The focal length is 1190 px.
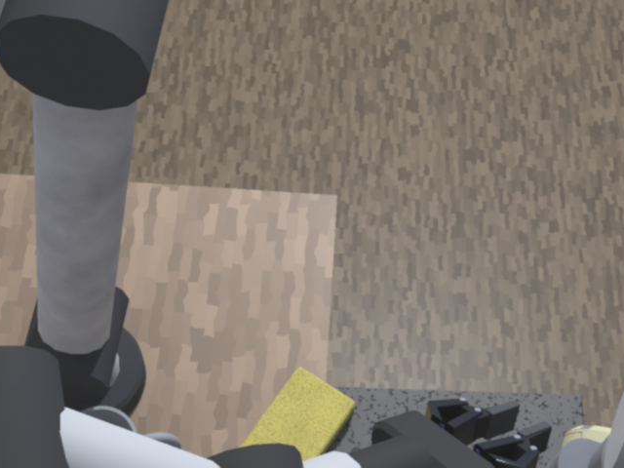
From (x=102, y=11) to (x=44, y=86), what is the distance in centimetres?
7.4

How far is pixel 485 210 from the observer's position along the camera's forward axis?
7.738 feet

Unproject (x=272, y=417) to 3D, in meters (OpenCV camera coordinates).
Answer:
(-0.039, 0.184, 1.195)

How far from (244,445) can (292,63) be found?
4.756 ft

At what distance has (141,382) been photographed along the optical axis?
1.21 metres

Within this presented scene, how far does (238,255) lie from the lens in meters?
1.31

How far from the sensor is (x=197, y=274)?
1299mm

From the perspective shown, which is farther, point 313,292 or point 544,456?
point 313,292

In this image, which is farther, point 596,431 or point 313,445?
point 313,445

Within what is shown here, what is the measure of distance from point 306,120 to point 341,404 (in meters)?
1.31

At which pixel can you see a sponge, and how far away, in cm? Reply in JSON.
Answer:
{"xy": [303, 416], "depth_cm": 119.6}

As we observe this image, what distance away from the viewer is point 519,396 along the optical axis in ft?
4.07

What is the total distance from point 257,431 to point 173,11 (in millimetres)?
1561

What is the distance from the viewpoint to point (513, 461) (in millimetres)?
786

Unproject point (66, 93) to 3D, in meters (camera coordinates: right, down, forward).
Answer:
(-0.139, -0.080, 0.680)

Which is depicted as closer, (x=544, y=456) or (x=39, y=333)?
(x=39, y=333)

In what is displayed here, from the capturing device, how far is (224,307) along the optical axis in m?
1.28

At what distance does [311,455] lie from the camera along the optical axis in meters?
1.18
